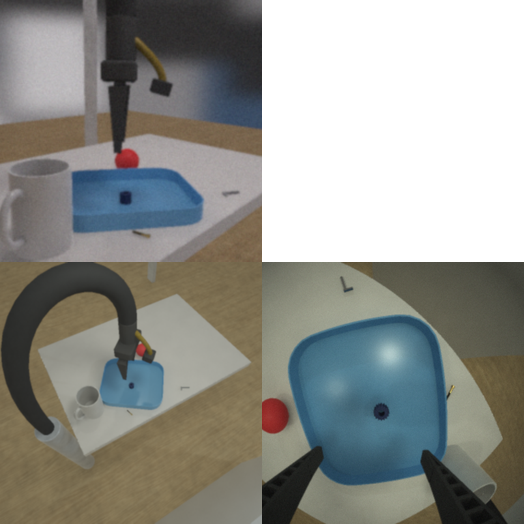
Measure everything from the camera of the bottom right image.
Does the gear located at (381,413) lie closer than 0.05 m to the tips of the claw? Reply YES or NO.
NO
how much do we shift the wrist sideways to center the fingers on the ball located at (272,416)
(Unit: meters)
0.142 left
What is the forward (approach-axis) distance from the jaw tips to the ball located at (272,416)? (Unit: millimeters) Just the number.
49
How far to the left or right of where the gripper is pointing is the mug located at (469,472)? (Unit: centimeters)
13.1 right
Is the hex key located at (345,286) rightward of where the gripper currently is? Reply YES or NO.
NO
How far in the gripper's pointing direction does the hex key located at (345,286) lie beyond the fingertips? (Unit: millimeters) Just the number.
94
